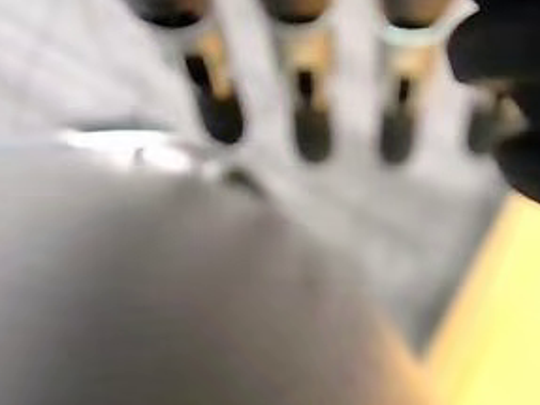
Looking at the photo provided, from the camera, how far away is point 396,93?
185mm

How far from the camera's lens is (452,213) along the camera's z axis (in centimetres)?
64.0

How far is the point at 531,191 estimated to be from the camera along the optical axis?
0.248ft

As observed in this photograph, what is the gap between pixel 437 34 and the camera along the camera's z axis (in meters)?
0.132

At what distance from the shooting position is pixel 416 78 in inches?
6.80

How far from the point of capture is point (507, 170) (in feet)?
0.260

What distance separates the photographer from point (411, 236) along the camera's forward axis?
63.1 centimetres

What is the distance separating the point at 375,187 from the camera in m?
0.629

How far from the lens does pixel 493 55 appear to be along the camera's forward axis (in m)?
0.066
